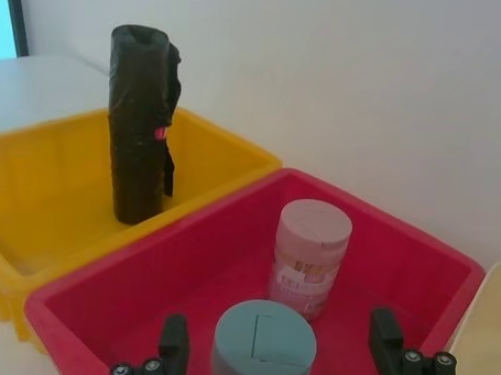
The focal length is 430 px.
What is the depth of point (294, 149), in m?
0.476
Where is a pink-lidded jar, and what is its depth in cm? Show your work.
Pixel: (315, 230)
Opposite edges: (275, 246), (338, 269)
Size in the image = √((338 - 275)² + (269 - 246)²) = 67 px
Real size ≈ 4.5 cm
Distance = focal length · real size / size in the image = 430 · 4.5 / 67 = 28.9 cm
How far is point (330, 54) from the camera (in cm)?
40.5
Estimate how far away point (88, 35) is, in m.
0.638
